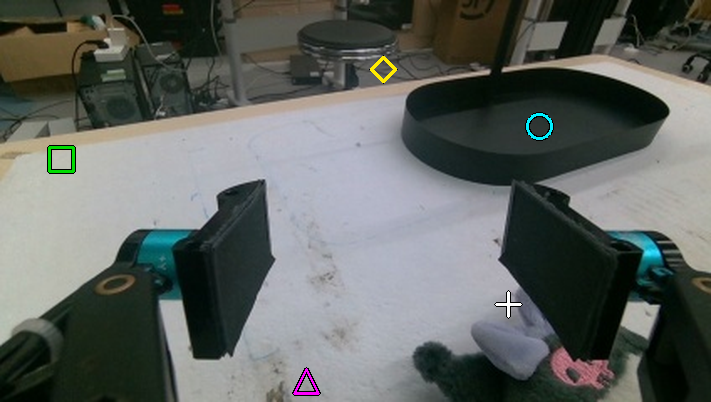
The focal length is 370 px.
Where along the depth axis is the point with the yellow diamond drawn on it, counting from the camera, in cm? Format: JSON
{"answer_cm": 239.5}
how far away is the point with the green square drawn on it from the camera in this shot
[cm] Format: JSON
{"answer_cm": 30.2}
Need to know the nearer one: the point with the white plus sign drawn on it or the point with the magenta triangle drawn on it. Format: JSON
{"answer": "point with the magenta triangle drawn on it"}
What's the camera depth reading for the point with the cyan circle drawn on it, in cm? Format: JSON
{"answer_cm": 38.8}
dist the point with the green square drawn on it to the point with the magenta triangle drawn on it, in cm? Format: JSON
{"answer_cm": 28.6}
